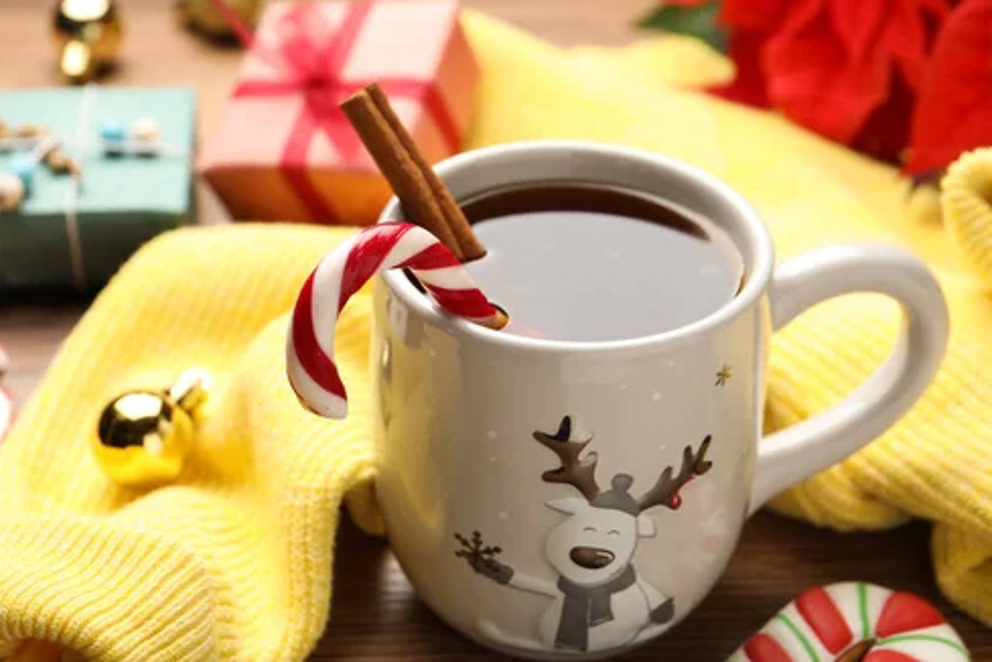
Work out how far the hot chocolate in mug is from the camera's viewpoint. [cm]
around 51.0 centimetres
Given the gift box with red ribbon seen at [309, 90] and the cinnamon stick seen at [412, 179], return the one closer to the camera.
the cinnamon stick
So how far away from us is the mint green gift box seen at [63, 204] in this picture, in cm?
around 65.6 centimetres
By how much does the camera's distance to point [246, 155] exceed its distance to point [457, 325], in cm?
around 15.7 centimetres
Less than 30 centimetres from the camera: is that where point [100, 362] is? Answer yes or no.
no
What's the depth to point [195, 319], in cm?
around 63.0 centimetres
